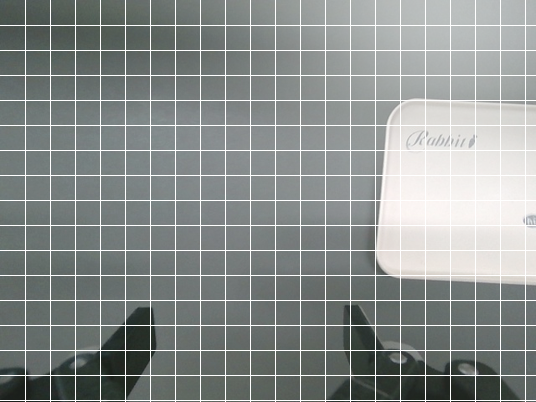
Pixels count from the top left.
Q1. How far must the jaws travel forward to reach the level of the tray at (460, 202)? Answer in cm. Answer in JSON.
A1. {"estimate_cm": 25.3}

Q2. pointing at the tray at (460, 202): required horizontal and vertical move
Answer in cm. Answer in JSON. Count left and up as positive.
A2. {"left_cm": -25.2, "up_cm": 4.3}

